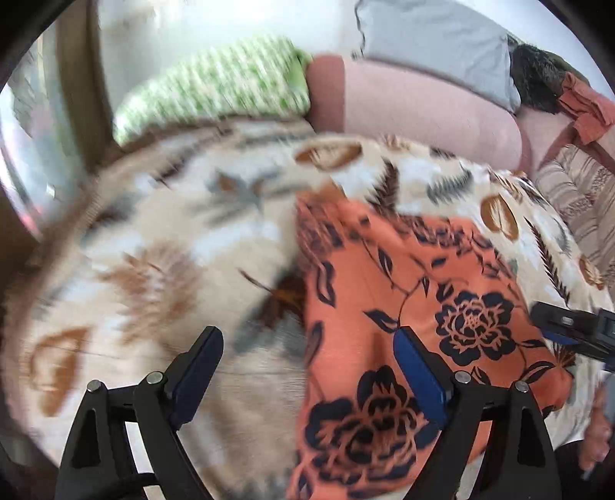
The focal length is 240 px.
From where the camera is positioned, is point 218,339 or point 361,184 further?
point 361,184

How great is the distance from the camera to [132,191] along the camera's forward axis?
330 mm

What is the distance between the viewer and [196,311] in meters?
0.195

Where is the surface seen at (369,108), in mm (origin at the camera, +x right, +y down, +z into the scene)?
(158, -386, 478)

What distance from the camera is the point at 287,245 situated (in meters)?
0.259

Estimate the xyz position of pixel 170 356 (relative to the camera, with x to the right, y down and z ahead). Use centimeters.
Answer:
(-10.9, 7.4, 15.6)

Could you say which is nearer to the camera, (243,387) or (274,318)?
(243,387)

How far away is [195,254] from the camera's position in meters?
0.241

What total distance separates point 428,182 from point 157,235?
1.466 ft

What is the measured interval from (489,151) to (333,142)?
50.8 cm

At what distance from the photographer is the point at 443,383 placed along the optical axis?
0.211 ft

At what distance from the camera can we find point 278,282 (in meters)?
0.227

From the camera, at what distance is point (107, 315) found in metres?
0.181

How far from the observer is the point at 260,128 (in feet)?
1.430

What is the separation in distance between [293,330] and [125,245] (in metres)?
0.249

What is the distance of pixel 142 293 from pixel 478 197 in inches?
22.24

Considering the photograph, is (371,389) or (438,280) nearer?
(371,389)
